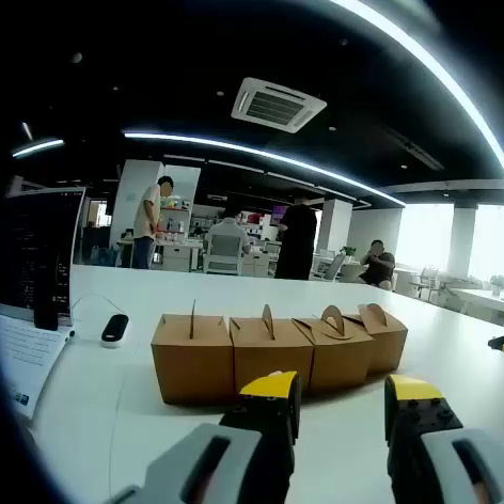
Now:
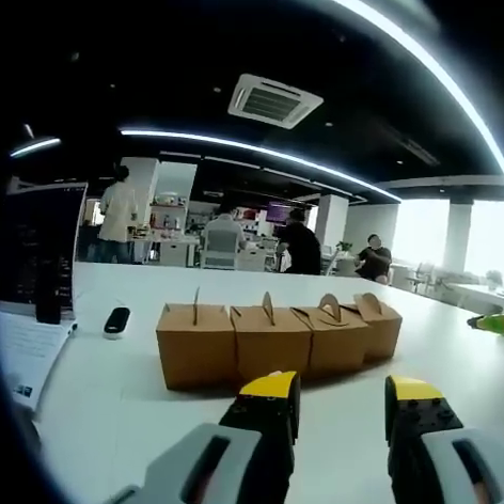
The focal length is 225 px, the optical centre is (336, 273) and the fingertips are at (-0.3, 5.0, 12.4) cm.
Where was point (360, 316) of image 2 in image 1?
[364, 328]
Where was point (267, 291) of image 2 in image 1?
[266, 304]
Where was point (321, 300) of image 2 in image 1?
[324, 312]
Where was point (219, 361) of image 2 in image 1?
[216, 376]
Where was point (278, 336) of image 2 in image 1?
[277, 352]
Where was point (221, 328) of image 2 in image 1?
[218, 342]
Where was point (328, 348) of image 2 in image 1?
[330, 363]
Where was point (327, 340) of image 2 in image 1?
[329, 354]
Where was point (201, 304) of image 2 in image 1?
[198, 316]
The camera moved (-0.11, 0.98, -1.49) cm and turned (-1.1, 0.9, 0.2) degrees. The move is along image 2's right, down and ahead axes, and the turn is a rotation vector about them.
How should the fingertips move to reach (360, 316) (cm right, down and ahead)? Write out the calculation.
Match in image 1: (364, 328)
Lens distortion: small
Without the rotation = (364, 328) rotated by (1.1, -0.9, -0.2) degrees = (360, 323)
Disparity in y = 323 - 316 = 7 px, too small to triangulate
Depth ≈ 36.5 cm
Right of the camera = (x - centre x) × depth / focal length = (360 - 336) × 36.5 / 225 = 3.9 cm
Down from the camera = (y - centre y) × depth / focal length = (316 - 273) × 36.5 / 225 = 7.0 cm
From the fingertips = (right, down, depth) - fingertips = (3.9, 7.0, 36.5) - (-0.3, 5.0, 12.4) = (4.2, 2.0, 24.1) cm
Between the fingers? no
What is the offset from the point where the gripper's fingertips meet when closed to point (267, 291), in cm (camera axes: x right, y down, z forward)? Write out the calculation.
Match in image 1: (266, 304)
Lens distortion: small
Without the rotation = (266, 304) rotated by (1.1, -0.9, -0.2) degrees = (262, 300)
Disparity in y = 300 - 291 = 9 px, too small to triangulate
Depth ≈ 30.0 cm
Right of the camera ≈ -9.6 cm
Down from the camera ≈ 2.6 cm
From the fingertips = (right, down, depth) - fingertips = (-9.6, 2.6, 30.0) - (-0.3, 5.0, 12.4) = (-9.3, -2.4, 17.6) cm
Between the fingers? no
